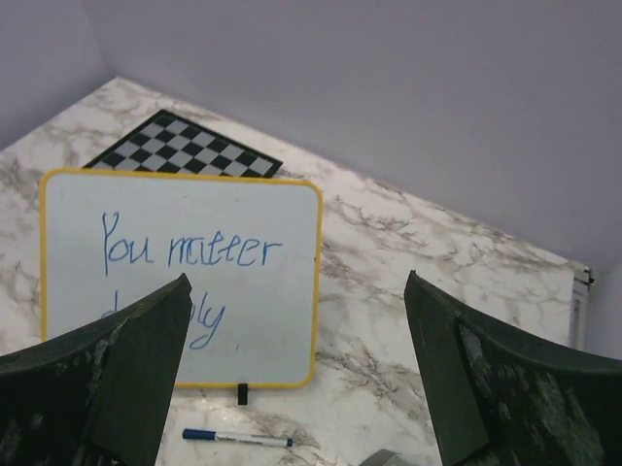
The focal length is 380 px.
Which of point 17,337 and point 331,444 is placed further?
point 17,337

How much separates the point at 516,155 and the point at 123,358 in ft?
2.228

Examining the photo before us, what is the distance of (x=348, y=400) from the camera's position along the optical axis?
538 mm

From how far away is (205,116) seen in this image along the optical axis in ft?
2.885

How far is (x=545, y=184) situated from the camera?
2.112 ft

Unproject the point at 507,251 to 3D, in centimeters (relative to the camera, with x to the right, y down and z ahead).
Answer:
(36.7, 3.2, 71.8)

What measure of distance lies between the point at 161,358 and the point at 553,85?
2.025 feet

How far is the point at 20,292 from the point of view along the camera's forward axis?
592 mm

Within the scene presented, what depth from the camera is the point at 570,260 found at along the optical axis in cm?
71.9

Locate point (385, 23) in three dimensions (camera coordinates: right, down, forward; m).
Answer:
(0.109, -0.323, 0.578)

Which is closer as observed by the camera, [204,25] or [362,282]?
[362,282]

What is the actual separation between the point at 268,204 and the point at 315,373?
0.257m

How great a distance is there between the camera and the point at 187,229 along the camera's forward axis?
486 millimetres

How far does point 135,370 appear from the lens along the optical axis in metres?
0.104

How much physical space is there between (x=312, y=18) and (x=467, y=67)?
262mm

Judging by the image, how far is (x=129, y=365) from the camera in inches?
3.95

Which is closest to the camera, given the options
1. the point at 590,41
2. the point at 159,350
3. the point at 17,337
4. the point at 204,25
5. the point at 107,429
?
the point at 107,429

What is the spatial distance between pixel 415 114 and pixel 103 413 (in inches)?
26.20

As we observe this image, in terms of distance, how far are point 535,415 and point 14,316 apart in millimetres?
708

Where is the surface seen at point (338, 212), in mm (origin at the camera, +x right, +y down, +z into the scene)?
(48, -44, 741)

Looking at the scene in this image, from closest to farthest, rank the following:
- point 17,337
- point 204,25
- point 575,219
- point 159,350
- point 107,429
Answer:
point 107,429, point 159,350, point 17,337, point 575,219, point 204,25

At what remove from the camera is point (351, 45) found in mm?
627
